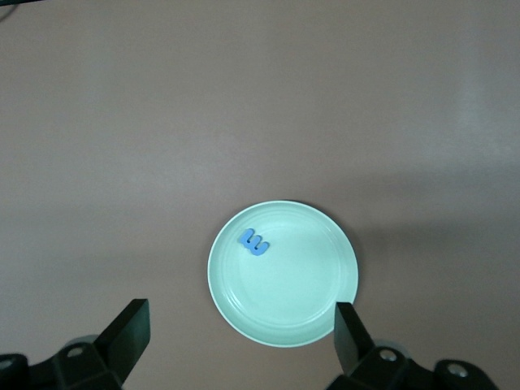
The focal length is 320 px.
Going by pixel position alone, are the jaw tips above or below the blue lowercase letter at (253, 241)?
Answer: below
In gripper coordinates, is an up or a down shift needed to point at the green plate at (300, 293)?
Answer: down
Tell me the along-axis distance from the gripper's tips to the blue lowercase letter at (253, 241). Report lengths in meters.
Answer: ~0.273 meters
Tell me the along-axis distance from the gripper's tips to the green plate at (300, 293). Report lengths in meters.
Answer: ~0.268 meters
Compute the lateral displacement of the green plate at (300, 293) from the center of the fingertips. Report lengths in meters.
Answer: 0.062 meters to the right
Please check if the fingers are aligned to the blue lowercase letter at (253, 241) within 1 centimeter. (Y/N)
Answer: N
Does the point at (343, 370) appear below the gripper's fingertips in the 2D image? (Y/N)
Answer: Y
